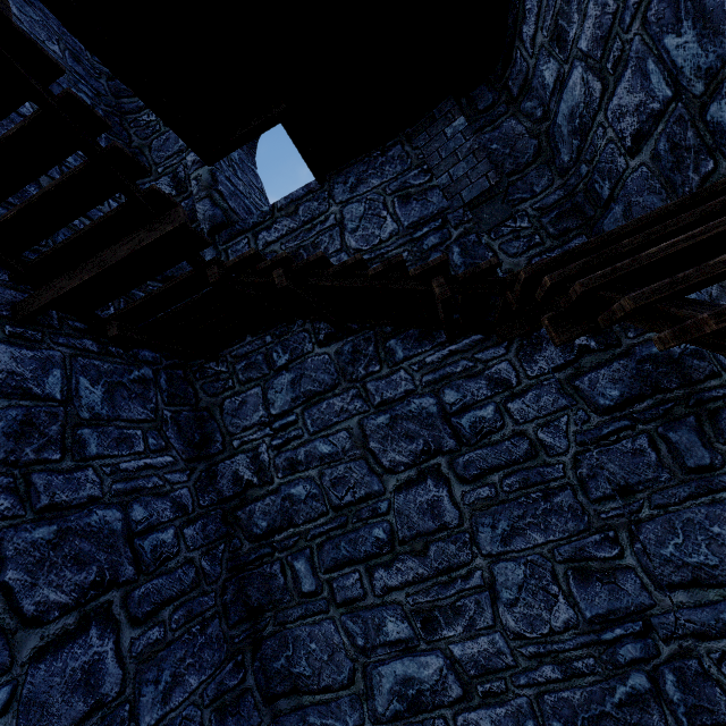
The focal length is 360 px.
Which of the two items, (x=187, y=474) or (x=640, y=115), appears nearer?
(x=640, y=115)

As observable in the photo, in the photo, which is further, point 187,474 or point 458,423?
point 187,474

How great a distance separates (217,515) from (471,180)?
565 cm

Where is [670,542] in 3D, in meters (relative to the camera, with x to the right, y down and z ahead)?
(3.17, 1.85, 3.74)

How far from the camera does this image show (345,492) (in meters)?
4.72

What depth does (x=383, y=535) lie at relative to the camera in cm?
451

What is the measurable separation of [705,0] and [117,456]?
20.1ft

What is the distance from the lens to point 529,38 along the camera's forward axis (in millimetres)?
4098

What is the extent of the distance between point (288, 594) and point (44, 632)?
2576 mm

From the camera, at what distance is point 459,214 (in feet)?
16.0

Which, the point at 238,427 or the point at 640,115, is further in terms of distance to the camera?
the point at 238,427

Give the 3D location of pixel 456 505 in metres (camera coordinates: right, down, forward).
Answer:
(1.12, 1.70, 4.34)

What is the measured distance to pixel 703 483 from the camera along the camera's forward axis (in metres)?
3.74

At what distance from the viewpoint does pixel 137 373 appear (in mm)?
4797

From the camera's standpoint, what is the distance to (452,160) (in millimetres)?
4953

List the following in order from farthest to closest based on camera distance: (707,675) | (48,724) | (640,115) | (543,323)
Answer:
1. (707,675)
2. (640,115)
3. (48,724)
4. (543,323)

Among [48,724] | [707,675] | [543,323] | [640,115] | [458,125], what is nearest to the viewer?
[543,323]

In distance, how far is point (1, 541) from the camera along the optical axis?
2844mm

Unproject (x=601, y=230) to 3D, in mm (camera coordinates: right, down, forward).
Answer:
(2757, -1526, 4191)

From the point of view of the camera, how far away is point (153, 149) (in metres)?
6.64

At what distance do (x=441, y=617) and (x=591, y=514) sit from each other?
2.06 meters

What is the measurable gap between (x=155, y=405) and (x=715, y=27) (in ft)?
20.4

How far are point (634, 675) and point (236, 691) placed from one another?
429cm
